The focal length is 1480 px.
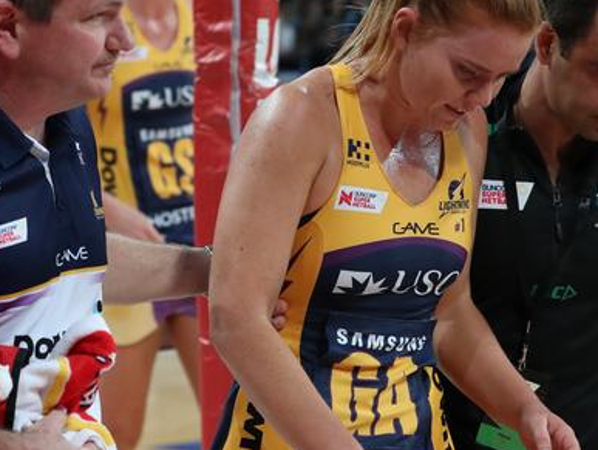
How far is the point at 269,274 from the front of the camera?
7.90 ft

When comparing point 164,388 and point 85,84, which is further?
point 164,388

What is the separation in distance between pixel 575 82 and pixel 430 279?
565 mm

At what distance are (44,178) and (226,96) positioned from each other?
1.85 metres

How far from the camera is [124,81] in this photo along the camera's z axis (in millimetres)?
5299

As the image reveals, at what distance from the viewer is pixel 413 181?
2623 millimetres

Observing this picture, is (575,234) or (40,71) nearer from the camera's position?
(40,71)

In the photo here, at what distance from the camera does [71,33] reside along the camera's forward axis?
2.26 m

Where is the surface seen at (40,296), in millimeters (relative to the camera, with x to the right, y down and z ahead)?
(-407, 112, 2335)

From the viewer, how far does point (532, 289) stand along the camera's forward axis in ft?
9.75

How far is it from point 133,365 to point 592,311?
8.17 feet

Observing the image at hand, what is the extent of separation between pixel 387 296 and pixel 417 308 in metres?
0.09

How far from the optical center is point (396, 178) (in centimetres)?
260

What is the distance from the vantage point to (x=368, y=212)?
254 cm

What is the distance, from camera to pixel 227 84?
4183mm

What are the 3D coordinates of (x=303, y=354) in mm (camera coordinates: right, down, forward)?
(8, 225, 2572)

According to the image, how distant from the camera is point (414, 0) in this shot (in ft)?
8.28

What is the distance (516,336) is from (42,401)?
1095 millimetres

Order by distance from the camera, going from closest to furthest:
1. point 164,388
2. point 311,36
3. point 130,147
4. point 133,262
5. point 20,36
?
point 20,36, point 133,262, point 130,147, point 164,388, point 311,36

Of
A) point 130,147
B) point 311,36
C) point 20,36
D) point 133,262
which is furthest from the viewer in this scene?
point 311,36

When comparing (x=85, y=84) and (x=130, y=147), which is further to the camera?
(x=130, y=147)

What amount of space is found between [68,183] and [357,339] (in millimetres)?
566

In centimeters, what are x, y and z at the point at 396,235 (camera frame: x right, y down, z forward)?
(17, 2, 254)
